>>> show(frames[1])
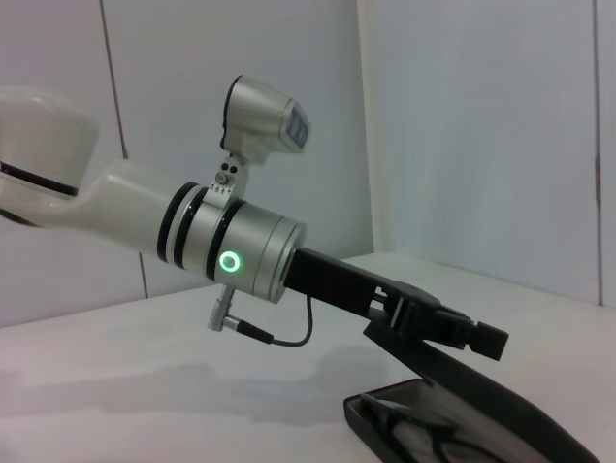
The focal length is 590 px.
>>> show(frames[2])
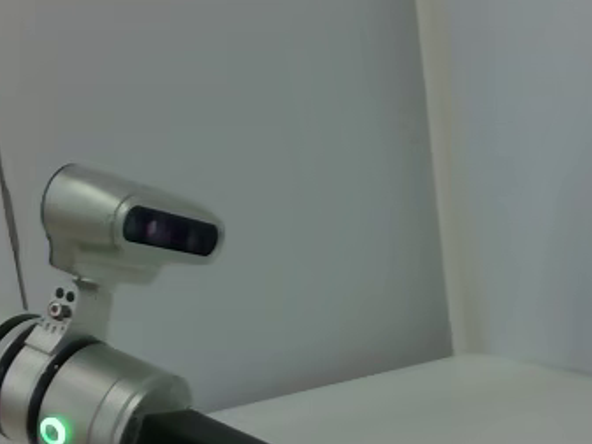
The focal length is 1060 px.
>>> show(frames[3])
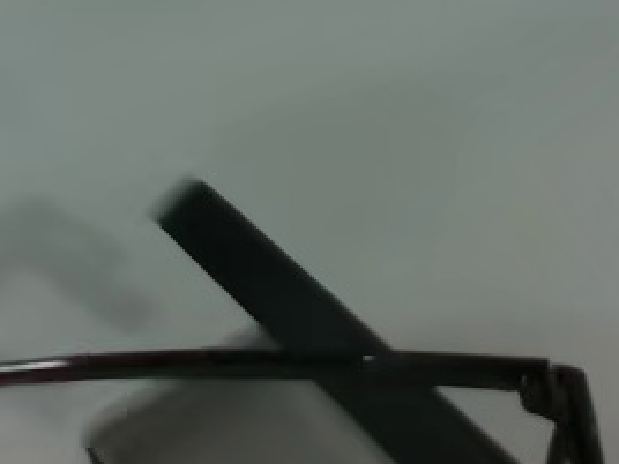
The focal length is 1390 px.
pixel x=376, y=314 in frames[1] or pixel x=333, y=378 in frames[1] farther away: pixel x=333, y=378 in frames[1]
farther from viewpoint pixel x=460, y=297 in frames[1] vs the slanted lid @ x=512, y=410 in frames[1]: pixel x=460, y=297 in frames[1]
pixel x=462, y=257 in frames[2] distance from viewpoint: 94 centimeters
